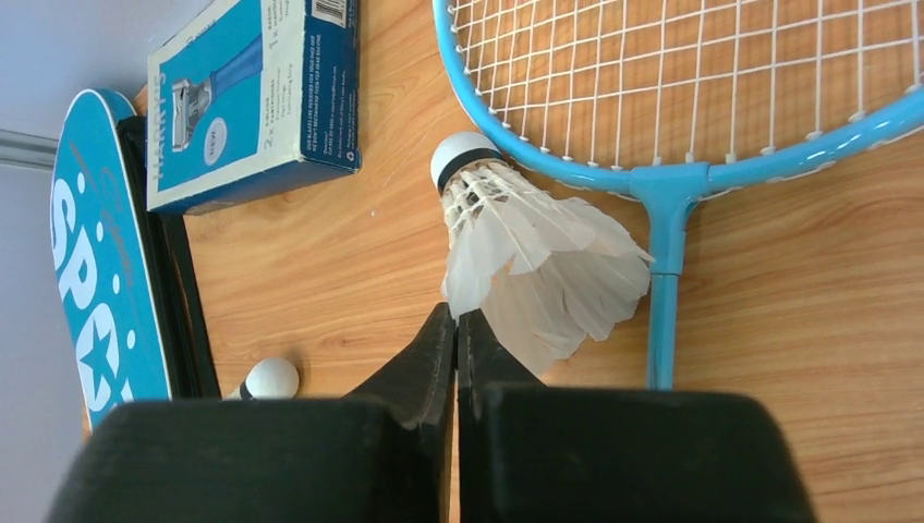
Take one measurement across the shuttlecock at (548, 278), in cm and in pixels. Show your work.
Actual size ≈ 6.6 cm
Endpoints: (441, 202), (615, 326)
Apparent size = √((615 − 441)² + (326 − 202)²) = 214 px
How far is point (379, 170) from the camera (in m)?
0.223
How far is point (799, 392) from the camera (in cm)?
11.9
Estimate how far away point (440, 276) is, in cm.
19.6
